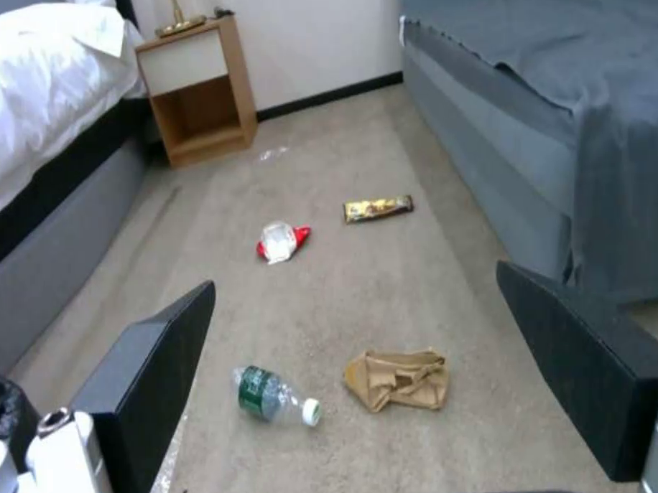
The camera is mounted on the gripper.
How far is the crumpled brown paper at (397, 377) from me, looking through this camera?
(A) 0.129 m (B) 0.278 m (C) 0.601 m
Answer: C
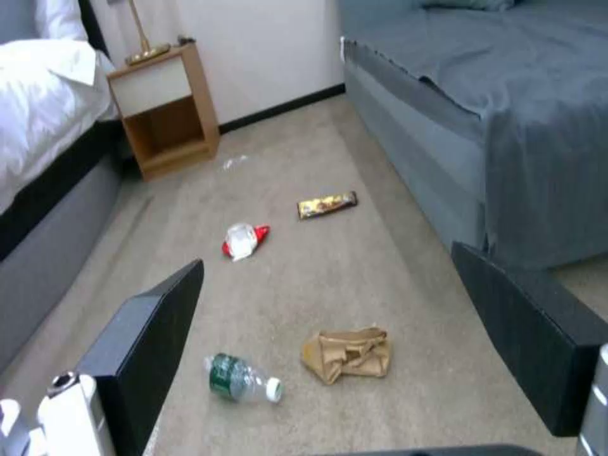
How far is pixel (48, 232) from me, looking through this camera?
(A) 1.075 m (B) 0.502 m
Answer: A
